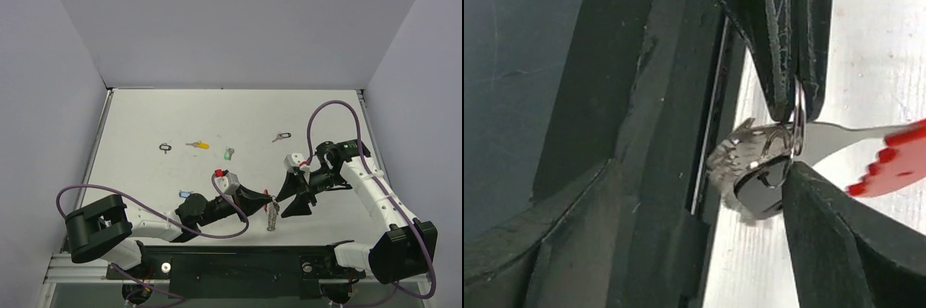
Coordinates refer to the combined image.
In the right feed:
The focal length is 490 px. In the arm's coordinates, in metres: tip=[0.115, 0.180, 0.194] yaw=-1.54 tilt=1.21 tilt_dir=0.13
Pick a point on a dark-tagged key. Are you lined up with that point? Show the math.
Dark-tagged key: pixel (758, 185)
Spot straight below the gripper: (709, 180)
Error right in the image ≈ 0.017 m
Error up in the image ≈ -0.003 m
Image right, in the arm's axes = (cos(yaw), sin(yaw)) = (cos(-1.54), sin(-1.54)) = (0.031, -1.000)
Image up, in the arm's axes = (-sin(yaw), cos(yaw)) = (1.000, 0.031)
Move = error right · image right + error up · image up = 0.017 · (0.031, -1.000) + (-0.003) · (1.000, 0.031) = (-0.002, -0.017) m
Target = tip + move = (0.115, 0.180) + (-0.002, -0.017) = (0.113, 0.163) m
Distance to move = √((-0.002)² + (-0.017)²) = 0.017 m
Lined up (within 0.02 m)? 0.017 < 0.02, so yes
